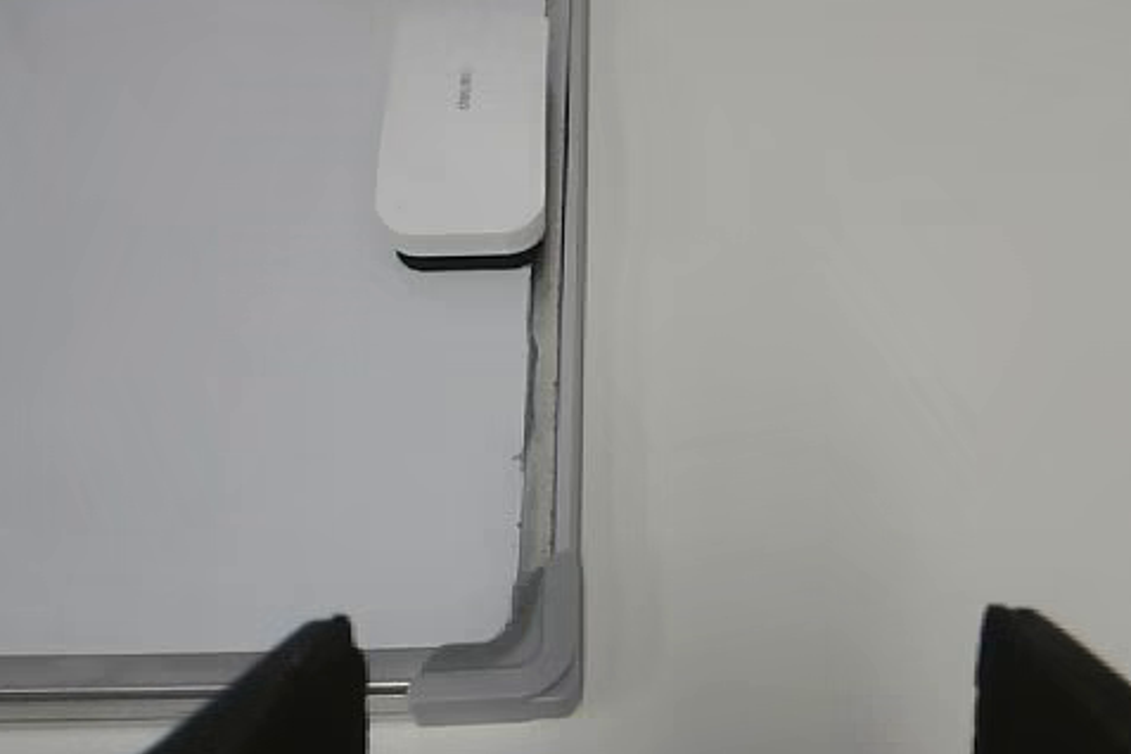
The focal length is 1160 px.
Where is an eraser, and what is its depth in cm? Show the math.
Location: (465, 129)
Edges: (380, 141), (546, 141)
Span in pixels = 546 - 380 = 166 px
Physical span ~ 6.2 cm
Depth = focal length * physical span / span in pixels = 1160 * 6.2 / 166 = 43.3 cm
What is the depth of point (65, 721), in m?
0.332
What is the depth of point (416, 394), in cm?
39.1
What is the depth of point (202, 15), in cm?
51.6
